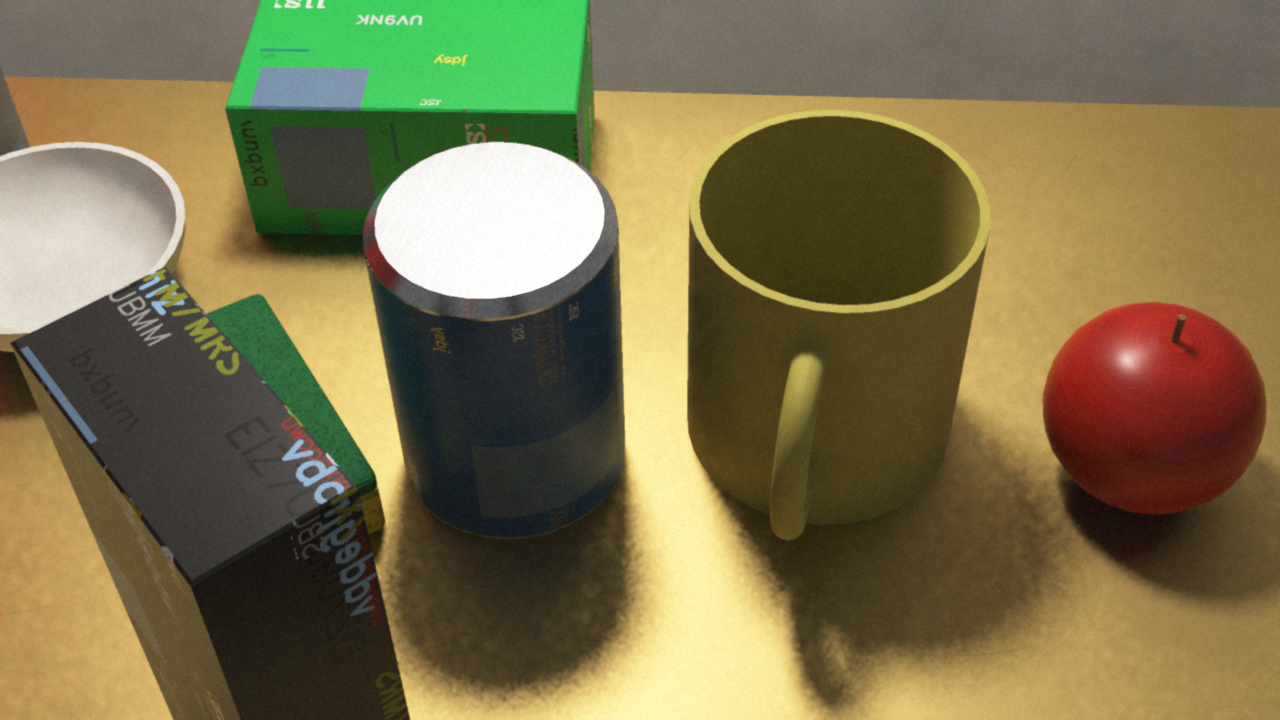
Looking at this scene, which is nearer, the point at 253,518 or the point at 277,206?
the point at 253,518

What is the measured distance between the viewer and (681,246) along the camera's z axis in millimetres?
626

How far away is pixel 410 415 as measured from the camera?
50.4 centimetres

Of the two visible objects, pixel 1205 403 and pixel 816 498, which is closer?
pixel 1205 403

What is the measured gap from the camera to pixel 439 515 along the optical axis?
53.4 centimetres

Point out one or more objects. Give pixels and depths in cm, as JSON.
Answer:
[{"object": "can", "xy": [501, 335], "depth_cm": 46.0}, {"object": "box", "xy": [398, 96], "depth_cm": 59.1}]

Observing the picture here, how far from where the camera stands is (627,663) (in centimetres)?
50.3

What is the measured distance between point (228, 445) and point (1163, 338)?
29.5cm

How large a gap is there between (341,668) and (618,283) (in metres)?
0.16

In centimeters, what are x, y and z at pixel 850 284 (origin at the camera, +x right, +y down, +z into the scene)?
(7.3, -2.6, 57.5)

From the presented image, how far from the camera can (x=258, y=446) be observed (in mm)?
343

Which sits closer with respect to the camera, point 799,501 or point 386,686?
point 386,686

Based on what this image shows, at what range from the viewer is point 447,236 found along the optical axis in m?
0.47

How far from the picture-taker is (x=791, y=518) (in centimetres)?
47.8

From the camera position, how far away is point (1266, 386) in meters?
0.57

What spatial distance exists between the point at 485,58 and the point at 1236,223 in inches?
11.46

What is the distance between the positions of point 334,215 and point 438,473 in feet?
0.50

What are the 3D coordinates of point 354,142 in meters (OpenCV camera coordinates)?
(-0.103, -0.079, 0.598)
